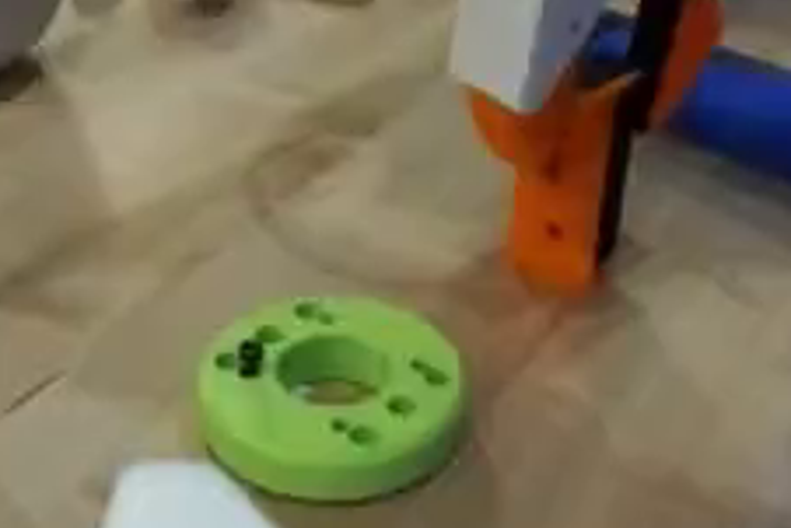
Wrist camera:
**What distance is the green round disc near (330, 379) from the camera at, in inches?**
17.4 in

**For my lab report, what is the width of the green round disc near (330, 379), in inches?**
3.4 in

